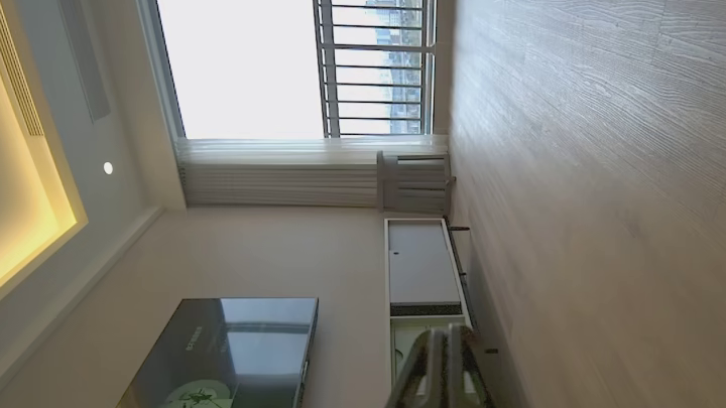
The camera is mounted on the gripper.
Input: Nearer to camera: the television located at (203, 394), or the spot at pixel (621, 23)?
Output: spot at pixel (621, 23)
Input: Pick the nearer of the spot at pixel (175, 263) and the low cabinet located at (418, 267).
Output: low cabinet located at (418, 267)
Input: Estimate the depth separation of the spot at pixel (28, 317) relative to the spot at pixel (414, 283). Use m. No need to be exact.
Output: 0.9
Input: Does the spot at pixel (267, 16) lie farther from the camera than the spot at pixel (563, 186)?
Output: Yes.
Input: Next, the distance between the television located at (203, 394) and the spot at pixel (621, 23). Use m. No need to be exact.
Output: 2.1
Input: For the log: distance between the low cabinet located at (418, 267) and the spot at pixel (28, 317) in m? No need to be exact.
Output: 2.3
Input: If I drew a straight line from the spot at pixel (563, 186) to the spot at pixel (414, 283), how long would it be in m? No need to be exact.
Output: 1.0
